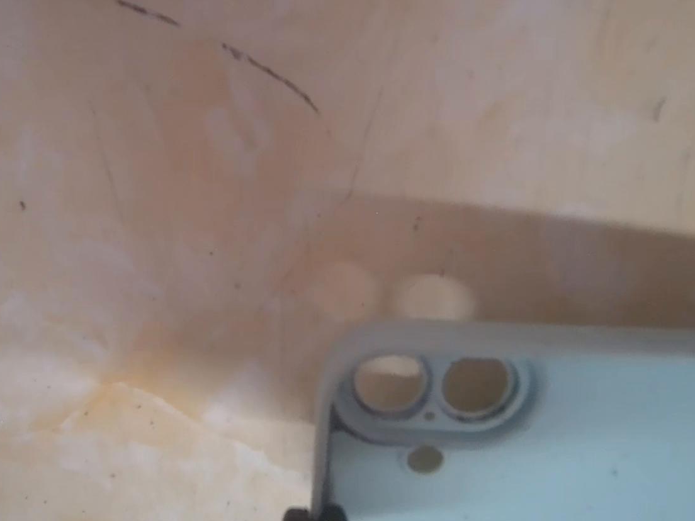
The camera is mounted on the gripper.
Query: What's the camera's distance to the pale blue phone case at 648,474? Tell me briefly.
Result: About 4.1 inches.
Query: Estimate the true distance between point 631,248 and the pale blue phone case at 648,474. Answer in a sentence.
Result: They're about 2.1 inches apart.
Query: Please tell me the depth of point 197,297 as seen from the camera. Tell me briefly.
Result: Estimated at 4.1 inches.
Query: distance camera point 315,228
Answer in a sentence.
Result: The camera is 3.9 inches from point 315,228.
